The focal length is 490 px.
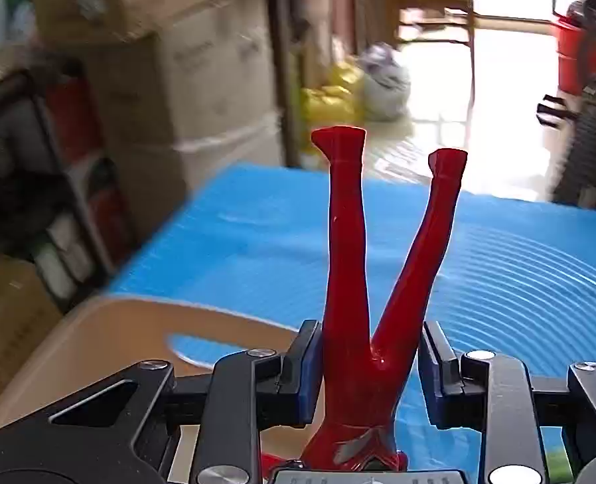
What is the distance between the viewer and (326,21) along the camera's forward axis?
1567 millimetres

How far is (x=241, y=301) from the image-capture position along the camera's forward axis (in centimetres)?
49.3

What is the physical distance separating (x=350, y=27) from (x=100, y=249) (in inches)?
50.13

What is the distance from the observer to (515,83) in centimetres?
199.3

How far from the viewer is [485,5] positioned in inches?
105.59

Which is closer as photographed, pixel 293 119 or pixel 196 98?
pixel 196 98

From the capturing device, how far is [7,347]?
90.8 cm

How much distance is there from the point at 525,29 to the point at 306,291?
286.1cm

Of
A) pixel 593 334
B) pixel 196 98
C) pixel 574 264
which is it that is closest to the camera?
pixel 593 334

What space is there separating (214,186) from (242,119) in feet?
1.752

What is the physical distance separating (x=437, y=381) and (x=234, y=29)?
1.096 meters

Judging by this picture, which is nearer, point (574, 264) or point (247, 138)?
point (574, 264)

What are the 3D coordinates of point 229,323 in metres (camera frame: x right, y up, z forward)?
(-0.044, -0.052, 0.317)

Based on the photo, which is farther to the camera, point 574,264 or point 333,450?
point 574,264

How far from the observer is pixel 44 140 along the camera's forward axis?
102.4 cm

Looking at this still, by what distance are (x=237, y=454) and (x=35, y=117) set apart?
3.701ft

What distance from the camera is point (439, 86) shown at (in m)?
1.991

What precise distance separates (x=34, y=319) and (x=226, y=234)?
66.0cm

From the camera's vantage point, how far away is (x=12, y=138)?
1.097 m

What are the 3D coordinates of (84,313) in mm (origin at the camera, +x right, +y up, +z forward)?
(-156, -52, 336)

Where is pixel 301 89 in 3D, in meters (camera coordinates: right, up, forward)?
(0.004, 0.469, 1.496)

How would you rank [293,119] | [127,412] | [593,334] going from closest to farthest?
1. [127,412]
2. [593,334]
3. [293,119]

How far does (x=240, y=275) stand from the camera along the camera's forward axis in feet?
1.724
